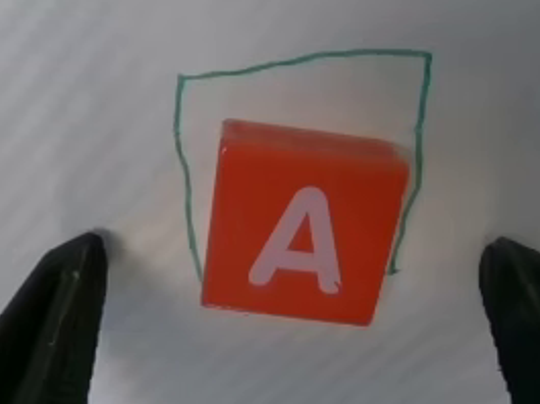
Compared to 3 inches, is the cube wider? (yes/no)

No

